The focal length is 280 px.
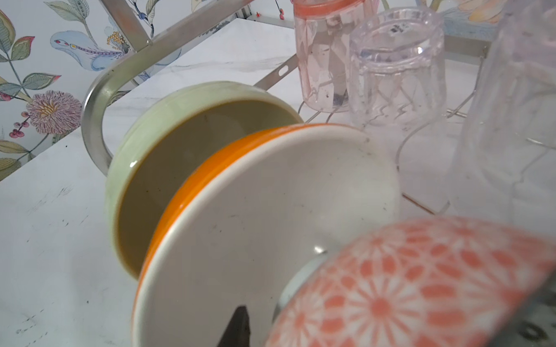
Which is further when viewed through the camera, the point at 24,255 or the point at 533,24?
the point at 24,255

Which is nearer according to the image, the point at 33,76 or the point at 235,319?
the point at 235,319

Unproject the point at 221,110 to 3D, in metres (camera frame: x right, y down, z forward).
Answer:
(-0.025, -0.026, 0.122)

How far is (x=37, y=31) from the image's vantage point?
1.588 ft

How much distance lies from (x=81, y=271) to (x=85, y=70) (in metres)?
0.43

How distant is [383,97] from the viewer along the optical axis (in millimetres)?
167

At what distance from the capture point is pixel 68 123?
1.878 ft

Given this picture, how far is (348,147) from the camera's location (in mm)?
101

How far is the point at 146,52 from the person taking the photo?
0.19 meters

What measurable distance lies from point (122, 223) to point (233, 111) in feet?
0.21

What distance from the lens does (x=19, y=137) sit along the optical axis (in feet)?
1.75

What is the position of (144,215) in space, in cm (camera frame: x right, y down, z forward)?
(-5.8, 1.7, 12.1)

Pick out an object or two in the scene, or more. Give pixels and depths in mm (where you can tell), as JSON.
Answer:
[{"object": "pink-patterned bowl", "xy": [385, 315]}, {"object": "pink cup", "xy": [329, 41], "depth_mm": 201}]

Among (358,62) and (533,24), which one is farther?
(358,62)

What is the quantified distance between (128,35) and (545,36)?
21.2 cm

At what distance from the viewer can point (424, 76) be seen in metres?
0.15

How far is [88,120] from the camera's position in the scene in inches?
7.29

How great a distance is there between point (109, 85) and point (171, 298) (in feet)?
0.52
